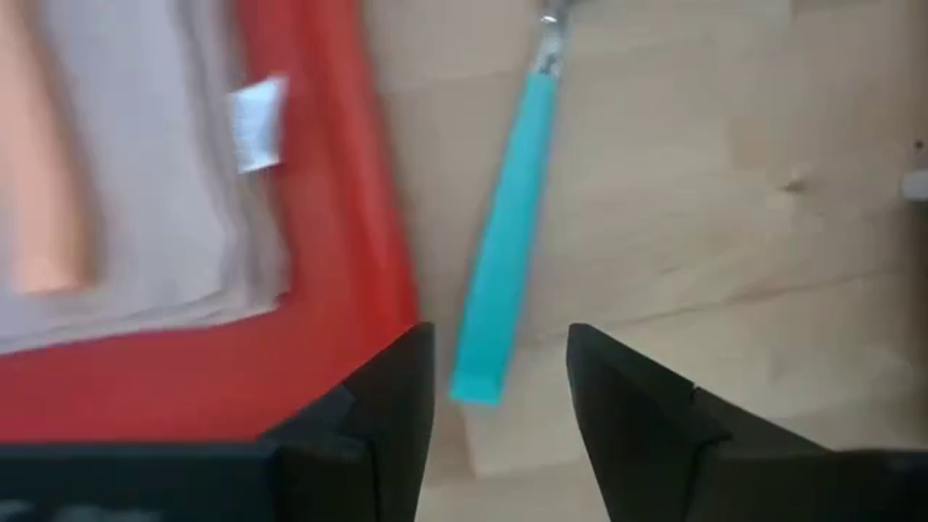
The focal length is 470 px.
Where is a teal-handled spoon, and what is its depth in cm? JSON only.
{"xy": [505, 261], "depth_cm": 15.9}
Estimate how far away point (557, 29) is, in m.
0.159
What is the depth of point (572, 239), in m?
0.165
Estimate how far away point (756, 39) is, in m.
0.158
